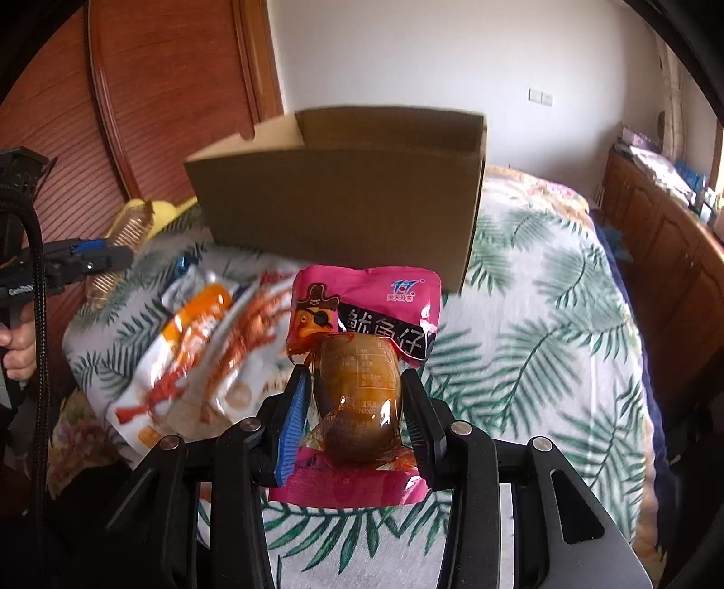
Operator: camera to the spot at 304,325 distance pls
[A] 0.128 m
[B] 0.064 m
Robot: A
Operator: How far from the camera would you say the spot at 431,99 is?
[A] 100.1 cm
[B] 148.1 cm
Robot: B
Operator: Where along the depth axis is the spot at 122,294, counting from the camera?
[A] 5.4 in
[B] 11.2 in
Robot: B
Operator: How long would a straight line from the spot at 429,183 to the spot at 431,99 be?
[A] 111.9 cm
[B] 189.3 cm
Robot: B
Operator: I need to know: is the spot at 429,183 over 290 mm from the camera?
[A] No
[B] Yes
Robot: A
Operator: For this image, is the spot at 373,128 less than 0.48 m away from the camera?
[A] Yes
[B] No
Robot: A
